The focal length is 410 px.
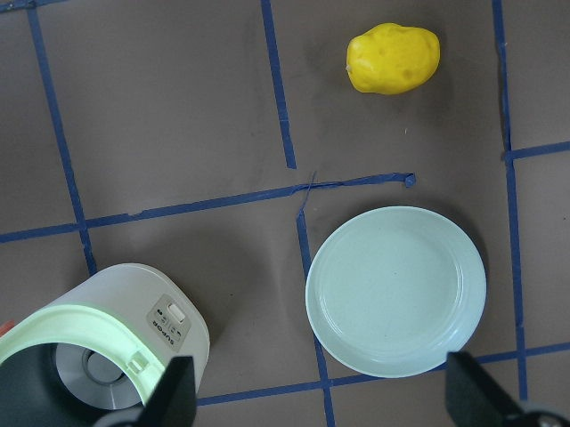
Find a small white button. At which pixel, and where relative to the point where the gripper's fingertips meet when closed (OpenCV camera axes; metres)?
(175, 312), offset (-0.123, 0.039, 0.240)

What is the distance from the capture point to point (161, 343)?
0.346 metres

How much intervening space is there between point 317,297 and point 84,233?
274 mm

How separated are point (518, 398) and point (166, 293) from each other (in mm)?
444

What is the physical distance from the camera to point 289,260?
47.4 cm

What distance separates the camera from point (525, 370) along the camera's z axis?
0.499 m

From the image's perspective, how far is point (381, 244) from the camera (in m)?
0.462

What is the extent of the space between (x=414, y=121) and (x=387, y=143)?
0.037 meters

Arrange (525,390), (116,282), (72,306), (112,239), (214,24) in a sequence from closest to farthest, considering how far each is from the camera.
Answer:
1. (72,306)
2. (116,282)
3. (214,24)
4. (112,239)
5. (525,390)

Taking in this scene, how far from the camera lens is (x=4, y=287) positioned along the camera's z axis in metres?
0.477

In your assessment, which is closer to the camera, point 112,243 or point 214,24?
point 214,24

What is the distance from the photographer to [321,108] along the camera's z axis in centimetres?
44.4

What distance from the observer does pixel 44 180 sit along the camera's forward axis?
455mm

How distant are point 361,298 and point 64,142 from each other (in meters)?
0.373

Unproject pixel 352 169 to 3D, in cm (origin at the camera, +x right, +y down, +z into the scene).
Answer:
(6.8, -4.6, 45.6)

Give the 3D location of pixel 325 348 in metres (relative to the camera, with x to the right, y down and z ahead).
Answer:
(0.040, 0.156, 0.465)

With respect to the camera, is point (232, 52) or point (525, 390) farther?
point (525, 390)

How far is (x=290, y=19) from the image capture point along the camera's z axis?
42.8 centimetres
